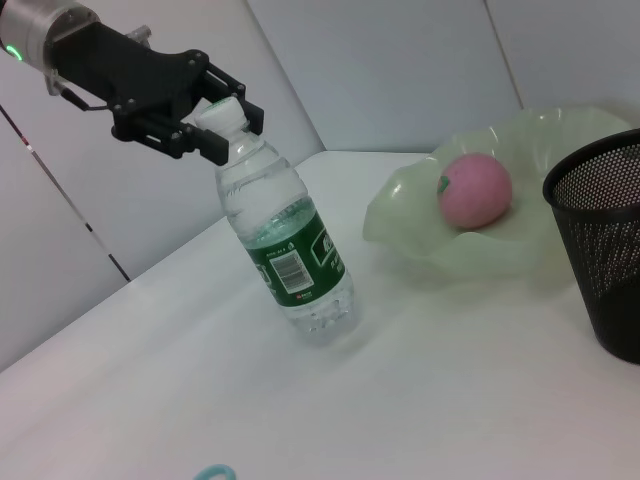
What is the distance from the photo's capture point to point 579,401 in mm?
335

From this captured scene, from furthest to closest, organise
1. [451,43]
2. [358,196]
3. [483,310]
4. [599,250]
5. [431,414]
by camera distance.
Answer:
[358,196] → [451,43] → [483,310] → [431,414] → [599,250]

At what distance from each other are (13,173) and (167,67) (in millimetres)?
468

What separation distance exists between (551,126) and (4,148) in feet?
2.147

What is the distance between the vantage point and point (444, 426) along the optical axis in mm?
364

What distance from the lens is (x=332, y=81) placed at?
0.831 metres

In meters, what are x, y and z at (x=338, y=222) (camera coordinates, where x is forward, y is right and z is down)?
(0.699, 0.013, -0.022)

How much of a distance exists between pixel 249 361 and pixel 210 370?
44 mm

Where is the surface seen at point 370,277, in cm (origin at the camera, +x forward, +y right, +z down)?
(55.6, 4.0, 3.3)

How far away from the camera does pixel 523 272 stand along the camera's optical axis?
45.3cm

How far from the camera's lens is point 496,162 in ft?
1.723

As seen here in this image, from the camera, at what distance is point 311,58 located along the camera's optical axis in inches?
32.84

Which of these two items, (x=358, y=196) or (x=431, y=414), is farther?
(x=358, y=196)

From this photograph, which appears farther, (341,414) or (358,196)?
(358,196)

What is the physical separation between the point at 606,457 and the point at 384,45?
1.717ft

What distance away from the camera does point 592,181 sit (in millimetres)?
354

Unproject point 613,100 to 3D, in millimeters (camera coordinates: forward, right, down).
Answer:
(512, 240, -118)

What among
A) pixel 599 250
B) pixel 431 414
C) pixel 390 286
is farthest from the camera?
pixel 390 286

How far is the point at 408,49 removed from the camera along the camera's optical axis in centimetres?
67.1

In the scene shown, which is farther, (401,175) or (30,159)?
(30,159)

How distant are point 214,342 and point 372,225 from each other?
200mm

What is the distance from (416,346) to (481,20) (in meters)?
0.320

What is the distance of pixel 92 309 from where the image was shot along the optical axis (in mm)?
831
